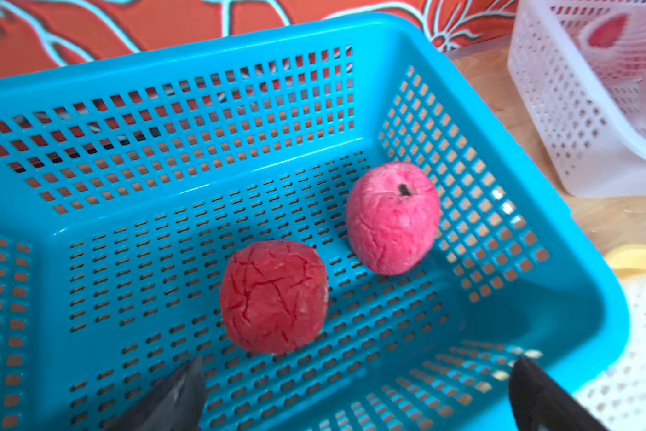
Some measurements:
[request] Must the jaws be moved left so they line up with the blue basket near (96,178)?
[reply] Yes.
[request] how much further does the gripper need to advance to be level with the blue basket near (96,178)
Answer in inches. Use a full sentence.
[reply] Along the gripper's pointing direction, the blue basket near (96,178) lies ahead of the fingertips by 6.2 in.
